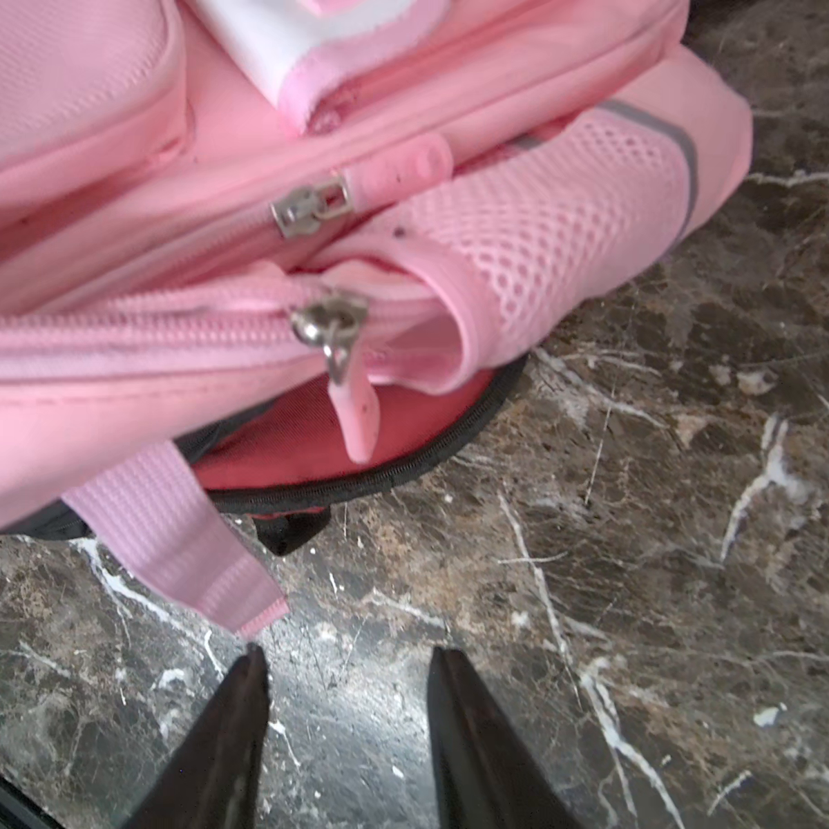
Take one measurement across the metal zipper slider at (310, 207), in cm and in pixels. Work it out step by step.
Actual span ≈ 2.1 cm
Edge pixels: (277, 225), (348, 189)
Span in pixels = √((348 − 277)² + (225 − 189)²) = 80 px
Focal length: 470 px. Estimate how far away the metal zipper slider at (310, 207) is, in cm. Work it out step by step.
Distance from the camera = focal length × actual span ÷ span in pixels = 470 × 2.1 ÷ 80 = 12.3 cm
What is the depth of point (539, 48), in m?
0.14
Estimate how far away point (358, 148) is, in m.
0.12
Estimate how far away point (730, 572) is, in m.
0.23
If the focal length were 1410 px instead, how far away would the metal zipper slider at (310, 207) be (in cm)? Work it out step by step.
Distance from the camera = focal length × actual span ÷ span in pixels = 1410 × 2.1 ÷ 80 = 37.0 cm
